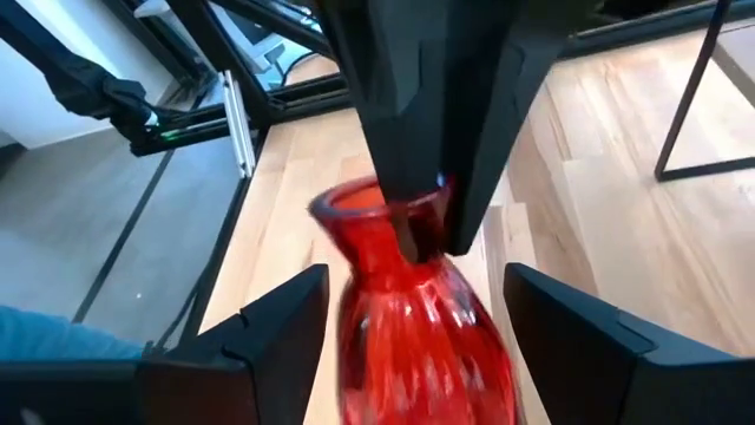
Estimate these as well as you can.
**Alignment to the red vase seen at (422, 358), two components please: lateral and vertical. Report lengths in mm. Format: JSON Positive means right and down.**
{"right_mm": -2, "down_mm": 4}

